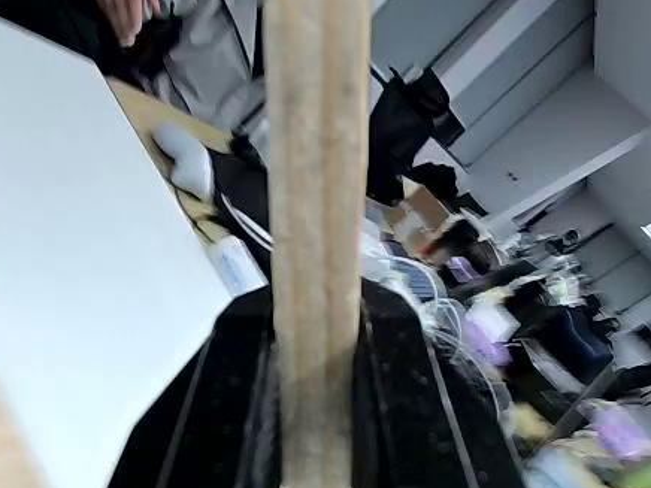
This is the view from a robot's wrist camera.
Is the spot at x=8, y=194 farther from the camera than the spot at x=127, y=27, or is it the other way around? spot at x=127, y=27
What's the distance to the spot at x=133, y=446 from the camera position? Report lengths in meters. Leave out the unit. 0.059
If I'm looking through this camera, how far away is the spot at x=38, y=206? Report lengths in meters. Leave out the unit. 0.361
